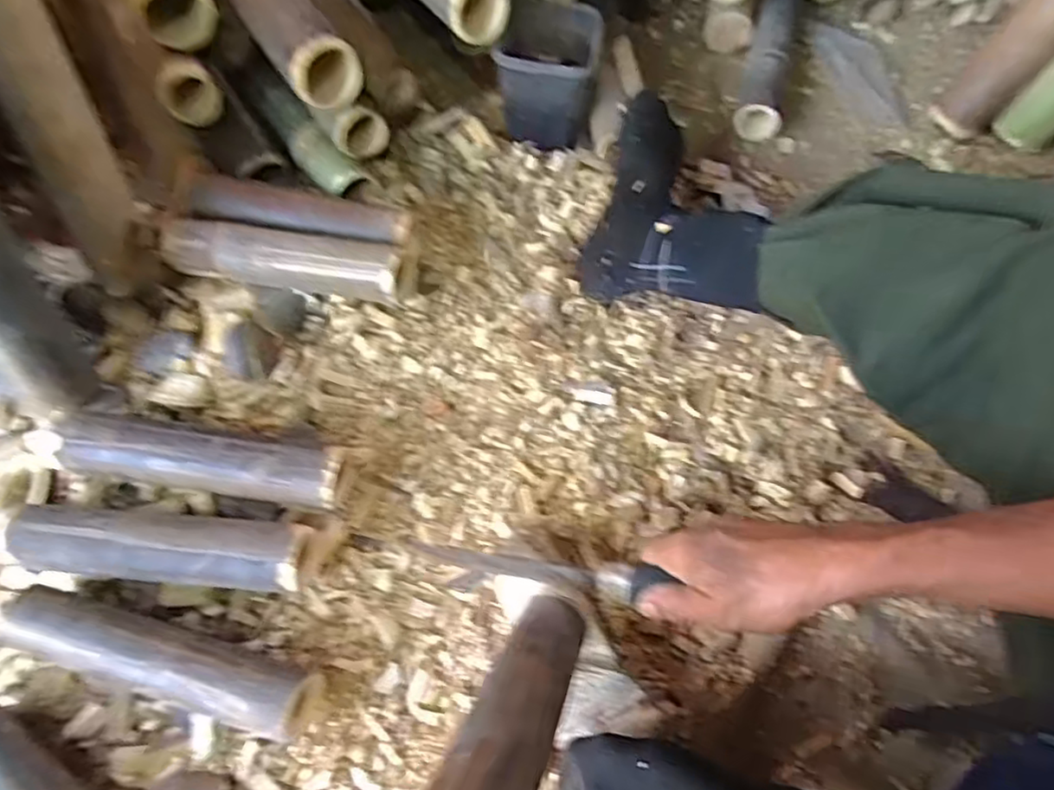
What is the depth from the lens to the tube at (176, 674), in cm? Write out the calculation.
Opposite edges: (0, 609), (308, 712)
Actual size across the view ≈ 27.2 cm
Size in the image = √((308 - 0)² + (712 - 609)²) = 325 px
Focal length ≈ 660 px
Depth = focal length · actual size / size in the image = 660 · 27.2 / 325 = 55.2 cm
